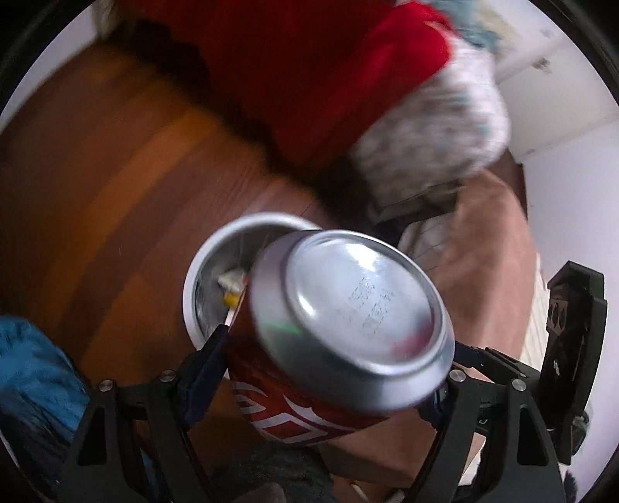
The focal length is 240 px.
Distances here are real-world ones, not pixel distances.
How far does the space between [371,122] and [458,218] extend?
0.865 ft

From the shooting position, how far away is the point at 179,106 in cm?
53.1

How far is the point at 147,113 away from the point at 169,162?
0.23m

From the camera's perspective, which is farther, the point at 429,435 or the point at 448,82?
the point at 448,82

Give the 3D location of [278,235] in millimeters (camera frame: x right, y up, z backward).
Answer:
(-52, 43, -372)

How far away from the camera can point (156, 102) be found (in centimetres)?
50.0

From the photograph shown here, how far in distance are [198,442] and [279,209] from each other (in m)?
0.69

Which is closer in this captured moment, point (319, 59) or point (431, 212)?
point (319, 59)

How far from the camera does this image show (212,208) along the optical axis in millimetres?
552

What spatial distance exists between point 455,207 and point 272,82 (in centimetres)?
50.6

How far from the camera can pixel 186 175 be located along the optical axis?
20.94 inches

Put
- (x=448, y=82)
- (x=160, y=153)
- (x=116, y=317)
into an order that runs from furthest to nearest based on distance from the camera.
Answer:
1. (x=160, y=153)
2. (x=116, y=317)
3. (x=448, y=82)

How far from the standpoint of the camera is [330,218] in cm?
67.5

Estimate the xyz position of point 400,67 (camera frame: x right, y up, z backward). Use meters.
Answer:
(0.149, 0.328, -0.277)

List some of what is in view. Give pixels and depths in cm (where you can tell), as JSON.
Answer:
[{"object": "white round trash bin", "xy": [201, 267], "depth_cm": 28.8}, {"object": "red cola can", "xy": [341, 329]}]

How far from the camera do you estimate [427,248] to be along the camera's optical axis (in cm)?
46.2

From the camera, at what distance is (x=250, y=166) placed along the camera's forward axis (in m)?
0.60

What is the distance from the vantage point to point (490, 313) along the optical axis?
0.27m
